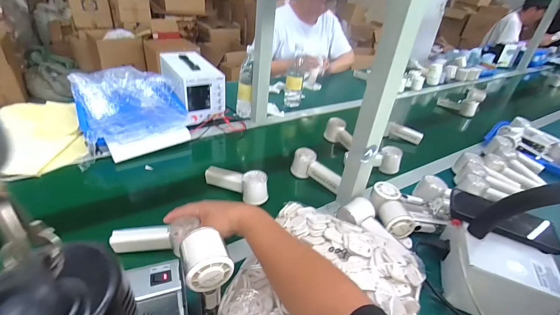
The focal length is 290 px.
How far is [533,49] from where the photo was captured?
170.2 cm

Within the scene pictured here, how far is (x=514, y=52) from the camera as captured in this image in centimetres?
173.7

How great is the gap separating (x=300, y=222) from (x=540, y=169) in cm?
73.4

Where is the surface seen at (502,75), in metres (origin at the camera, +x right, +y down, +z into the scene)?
(1.351, -0.496, 1.759)

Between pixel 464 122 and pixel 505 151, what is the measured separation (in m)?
0.403

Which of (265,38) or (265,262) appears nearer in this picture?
(265,262)

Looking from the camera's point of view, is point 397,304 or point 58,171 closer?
point 397,304

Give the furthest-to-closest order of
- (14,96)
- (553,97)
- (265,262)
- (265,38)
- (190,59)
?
(14,96), (553,97), (190,59), (265,38), (265,262)

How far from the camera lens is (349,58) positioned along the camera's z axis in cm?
135.7

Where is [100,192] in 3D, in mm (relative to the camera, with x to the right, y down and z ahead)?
(-424, 82, 684)

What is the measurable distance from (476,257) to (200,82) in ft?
2.389

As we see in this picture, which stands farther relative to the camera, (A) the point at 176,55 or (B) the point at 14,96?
(B) the point at 14,96

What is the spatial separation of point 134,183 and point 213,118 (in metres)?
0.296

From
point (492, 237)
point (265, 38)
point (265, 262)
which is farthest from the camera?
point (265, 38)

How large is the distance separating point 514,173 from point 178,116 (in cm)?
90.1

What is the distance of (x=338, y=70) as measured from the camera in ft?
4.337

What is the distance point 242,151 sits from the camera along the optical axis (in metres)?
1.015

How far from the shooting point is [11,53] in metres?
2.072

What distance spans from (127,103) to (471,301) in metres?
0.890

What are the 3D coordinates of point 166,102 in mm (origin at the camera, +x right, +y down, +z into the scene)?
(-328, -160, 838)

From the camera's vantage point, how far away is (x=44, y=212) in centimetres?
60.3

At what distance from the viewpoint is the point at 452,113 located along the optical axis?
1.216m

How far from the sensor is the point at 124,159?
0.709 m
